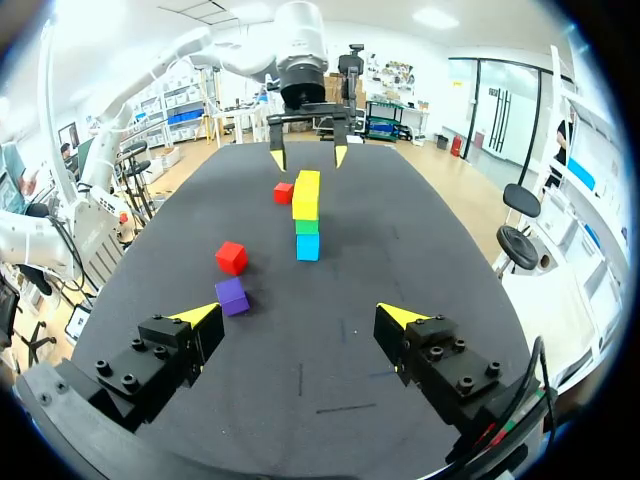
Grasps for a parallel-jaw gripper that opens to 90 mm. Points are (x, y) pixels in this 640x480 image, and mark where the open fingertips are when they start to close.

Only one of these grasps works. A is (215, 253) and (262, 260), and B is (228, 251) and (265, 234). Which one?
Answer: A

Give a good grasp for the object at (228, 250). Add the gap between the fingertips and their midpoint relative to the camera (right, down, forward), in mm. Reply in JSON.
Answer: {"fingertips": [[213, 272], [251, 251]], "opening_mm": 64, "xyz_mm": [-102, 41, 280]}

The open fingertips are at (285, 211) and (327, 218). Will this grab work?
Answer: Yes

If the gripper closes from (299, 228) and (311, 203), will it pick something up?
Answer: No

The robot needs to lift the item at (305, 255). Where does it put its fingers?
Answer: [[288, 205], [325, 205]]

